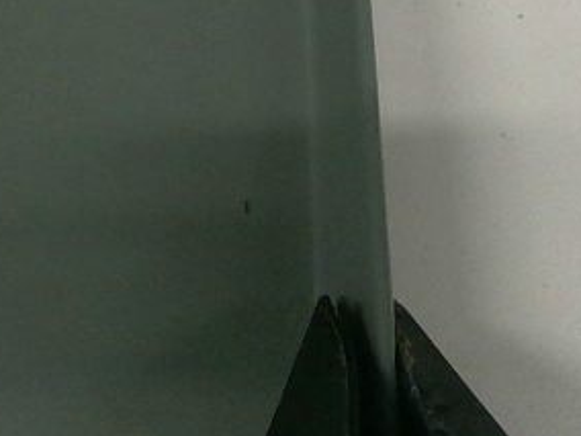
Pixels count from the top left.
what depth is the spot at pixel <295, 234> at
0.109m
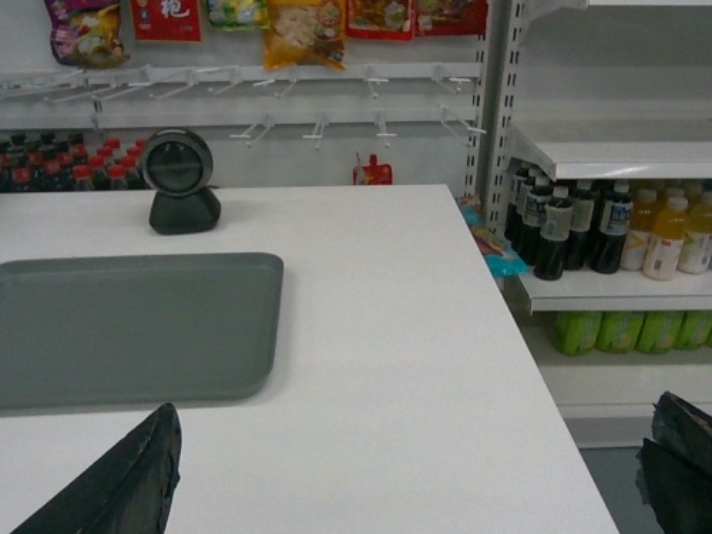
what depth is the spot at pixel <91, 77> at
1.280m
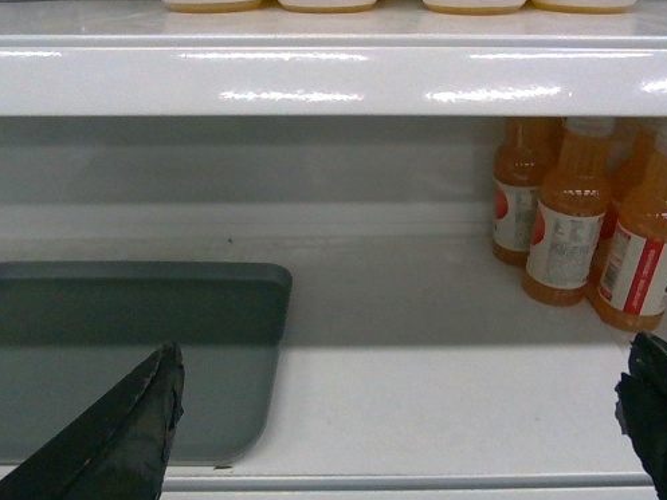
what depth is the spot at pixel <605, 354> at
0.477m
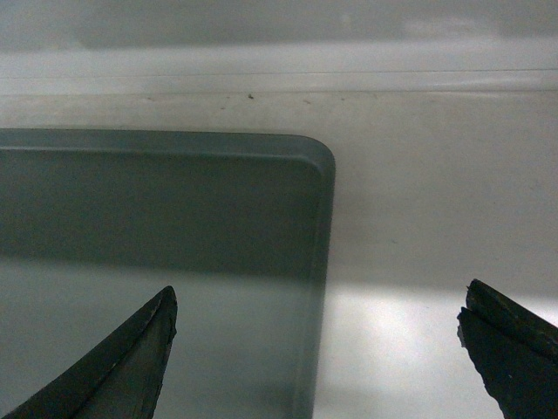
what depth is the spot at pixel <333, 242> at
0.220m
